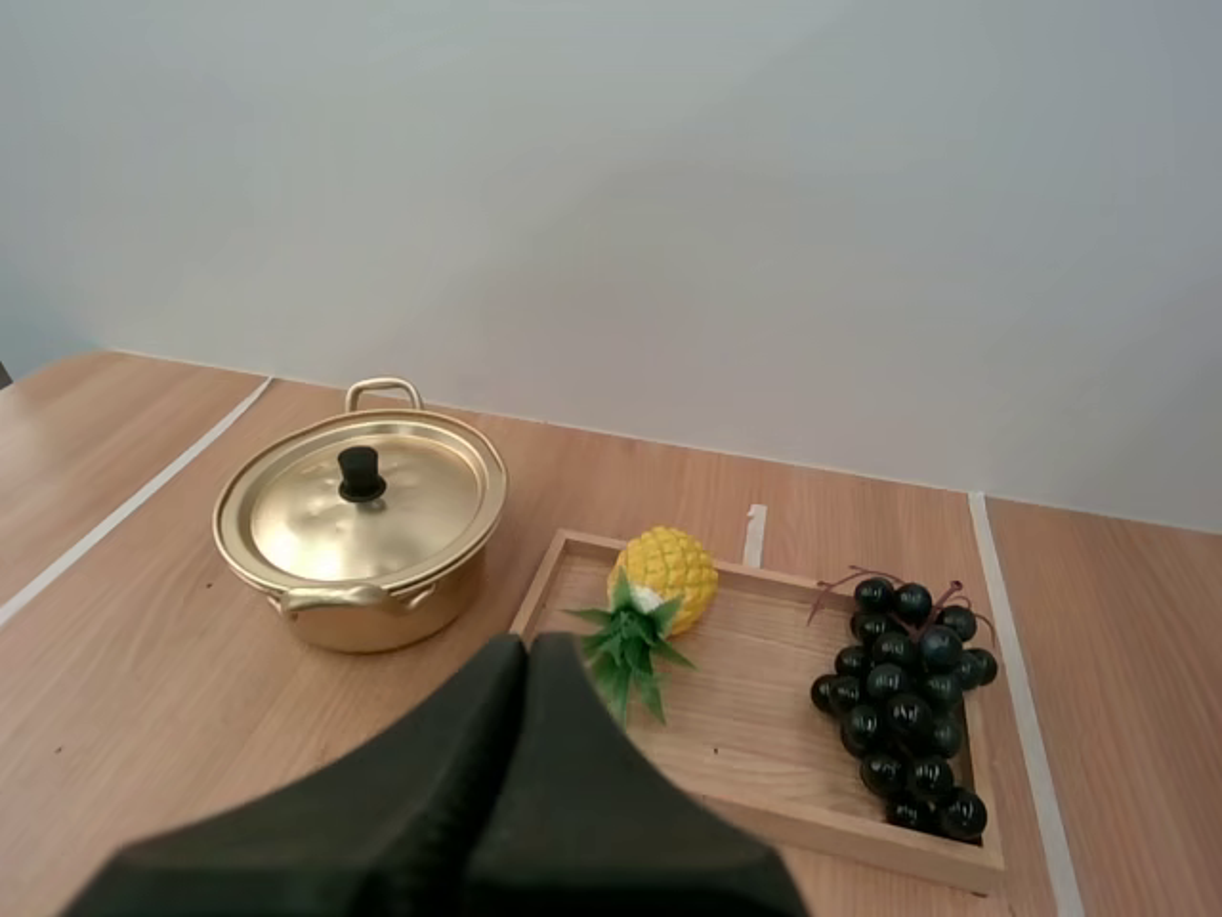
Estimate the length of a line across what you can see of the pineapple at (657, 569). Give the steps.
True span ≈ 5.8 cm
Opposite edges: (625, 548), (710, 605)
Apparent span = √((710 − 625)² + (605 − 548)²) = 102 px
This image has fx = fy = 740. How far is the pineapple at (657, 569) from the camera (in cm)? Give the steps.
Depth = focal length × true span ÷ apparent span = 740 × 5.8 ÷ 102 = 42.1 cm
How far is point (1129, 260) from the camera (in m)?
0.45
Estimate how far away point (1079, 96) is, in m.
0.41
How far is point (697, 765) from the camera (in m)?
0.38
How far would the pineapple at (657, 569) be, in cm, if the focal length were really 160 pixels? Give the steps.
Depth = focal length × true span ÷ apparent span = 160 × 5.8 ÷ 102 = 9.1 cm
